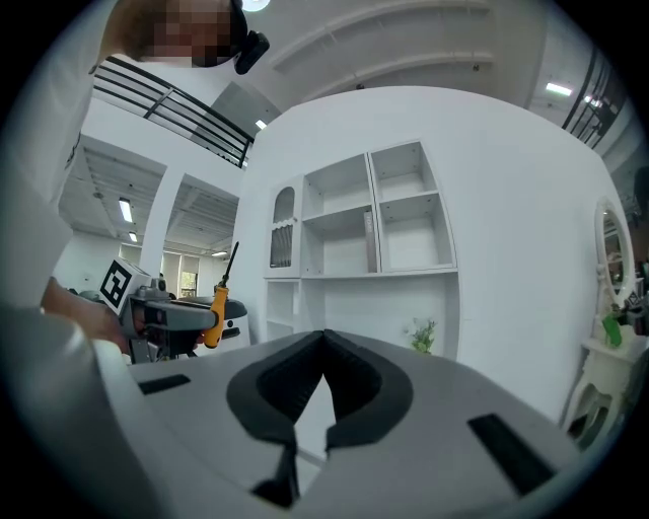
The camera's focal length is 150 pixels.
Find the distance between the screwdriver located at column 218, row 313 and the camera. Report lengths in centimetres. 18.9 cm
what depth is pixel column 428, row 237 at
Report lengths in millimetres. 691 mm
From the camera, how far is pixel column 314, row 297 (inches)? 33.5 in
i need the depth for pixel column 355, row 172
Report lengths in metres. 0.839 m
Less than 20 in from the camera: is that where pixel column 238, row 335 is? no
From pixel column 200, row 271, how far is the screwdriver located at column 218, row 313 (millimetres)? 7182 mm
